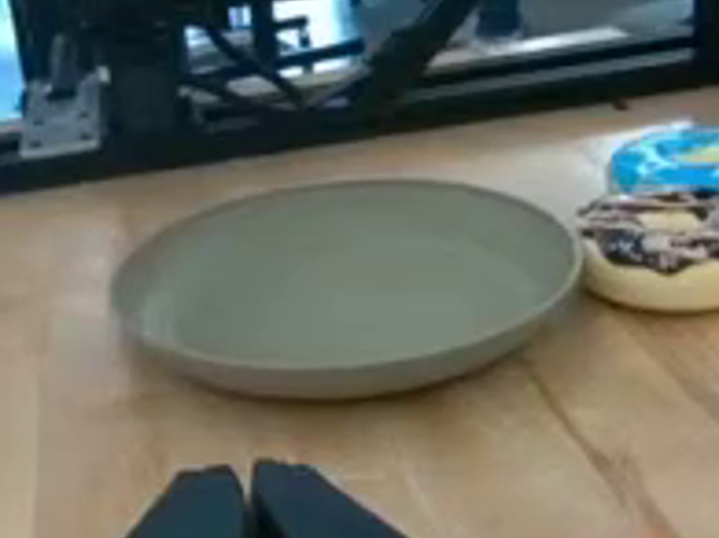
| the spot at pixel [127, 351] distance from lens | 50.4 centimetres. |
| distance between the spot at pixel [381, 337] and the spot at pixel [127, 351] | 10.7 centimetres. |
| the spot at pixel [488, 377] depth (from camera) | 46.7 centimetres. |
